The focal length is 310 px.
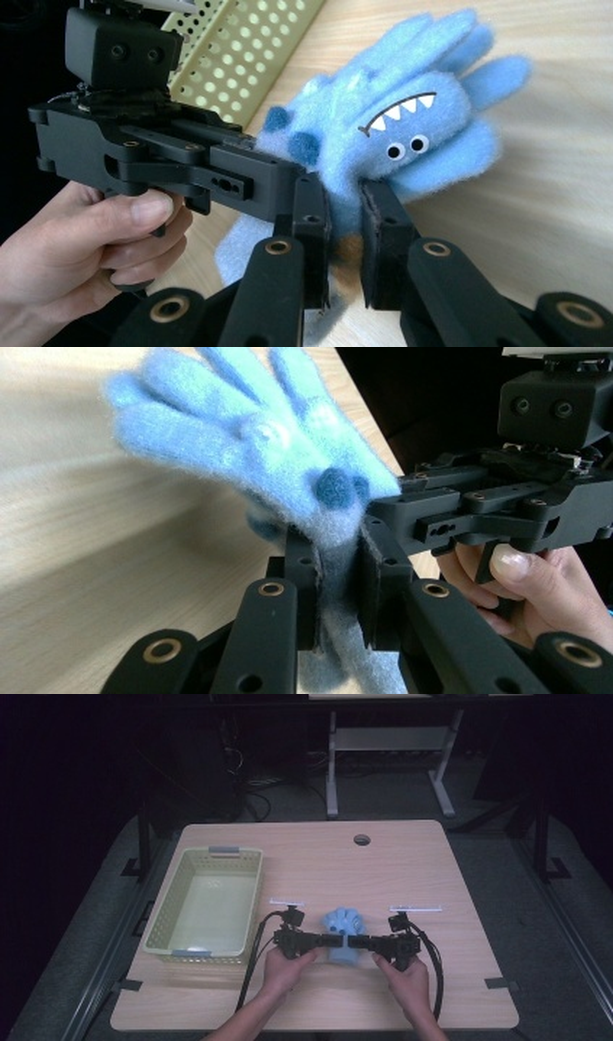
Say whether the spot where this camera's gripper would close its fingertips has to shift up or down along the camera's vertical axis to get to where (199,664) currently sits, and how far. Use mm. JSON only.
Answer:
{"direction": "down", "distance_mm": 19}

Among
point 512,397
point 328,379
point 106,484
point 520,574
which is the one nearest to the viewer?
point 106,484

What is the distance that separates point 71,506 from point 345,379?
0.342m

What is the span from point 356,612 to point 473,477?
0.115 metres

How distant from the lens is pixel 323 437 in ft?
0.322

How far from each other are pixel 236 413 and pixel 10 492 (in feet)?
0.257

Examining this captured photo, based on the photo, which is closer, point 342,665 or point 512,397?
point 342,665

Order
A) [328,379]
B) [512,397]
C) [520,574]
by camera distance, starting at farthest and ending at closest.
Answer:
1. [328,379]
2. [512,397]
3. [520,574]

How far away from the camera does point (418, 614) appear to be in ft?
0.206

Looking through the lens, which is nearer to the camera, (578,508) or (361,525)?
(361,525)

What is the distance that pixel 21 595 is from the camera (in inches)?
3.61

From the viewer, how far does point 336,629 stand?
90 millimetres

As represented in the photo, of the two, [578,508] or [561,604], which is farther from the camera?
[561,604]

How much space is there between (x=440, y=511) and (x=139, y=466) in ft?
0.406

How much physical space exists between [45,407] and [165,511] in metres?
0.056

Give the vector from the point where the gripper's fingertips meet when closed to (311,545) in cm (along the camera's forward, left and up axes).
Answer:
(-2.3, 0.8, 0.0)

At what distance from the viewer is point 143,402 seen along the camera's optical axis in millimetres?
81

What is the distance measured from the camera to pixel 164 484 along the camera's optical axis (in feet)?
0.462

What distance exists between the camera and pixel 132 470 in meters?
0.132

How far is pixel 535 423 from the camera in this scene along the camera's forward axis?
16.2cm

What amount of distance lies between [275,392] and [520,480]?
13.4 centimetres

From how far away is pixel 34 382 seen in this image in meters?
0.116

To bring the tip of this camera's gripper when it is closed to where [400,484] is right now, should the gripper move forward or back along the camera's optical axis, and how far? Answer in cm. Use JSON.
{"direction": "forward", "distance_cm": 2.2}

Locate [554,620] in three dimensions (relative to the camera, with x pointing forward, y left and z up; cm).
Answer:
(17.2, -13.7, -5.5)

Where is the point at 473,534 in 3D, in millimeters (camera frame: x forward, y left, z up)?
(132, -70, -6)

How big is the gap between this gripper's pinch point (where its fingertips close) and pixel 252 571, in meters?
0.063

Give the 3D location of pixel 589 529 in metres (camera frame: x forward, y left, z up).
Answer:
(0.145, -0.132, -0.004)
